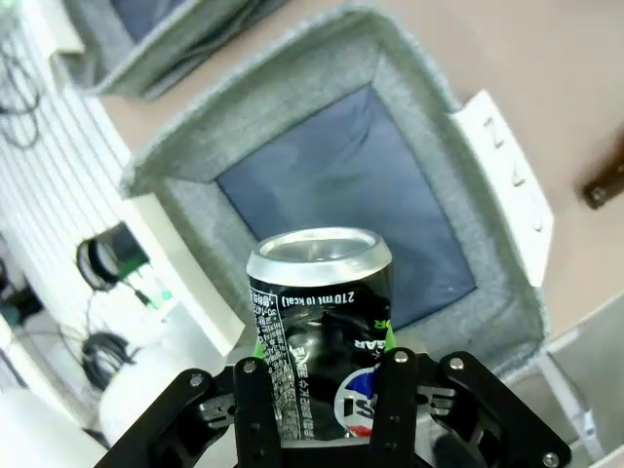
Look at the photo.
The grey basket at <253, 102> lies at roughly 26 centimetres from the camera.
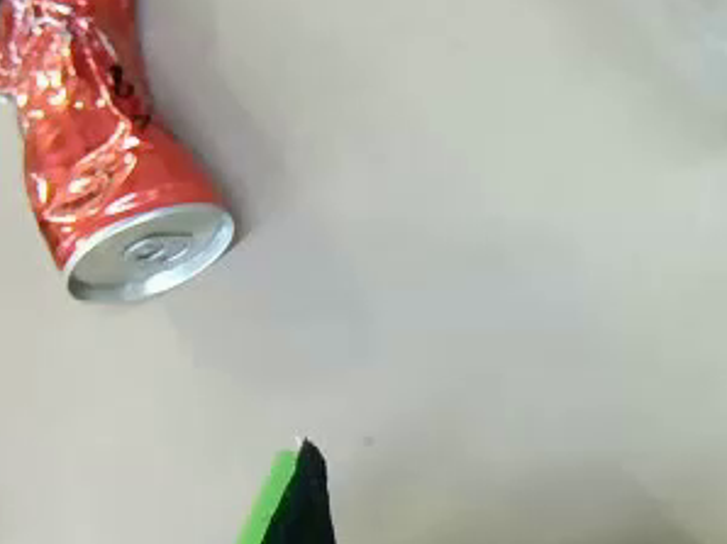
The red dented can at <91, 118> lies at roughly 24 centimetres from the camera.
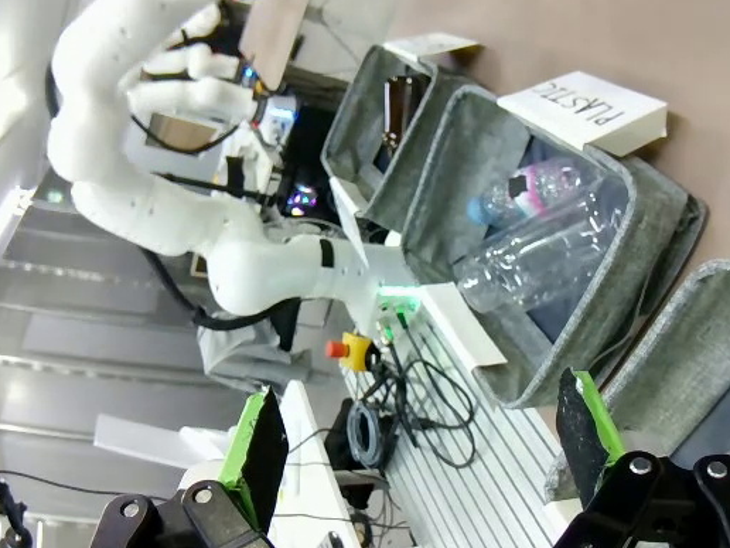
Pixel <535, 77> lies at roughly 56 centimetres from the camera.
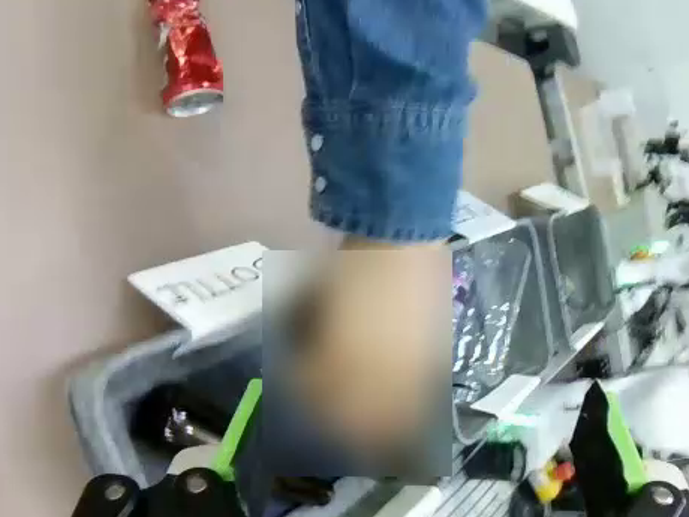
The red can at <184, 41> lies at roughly 43 centimetres from the camera.
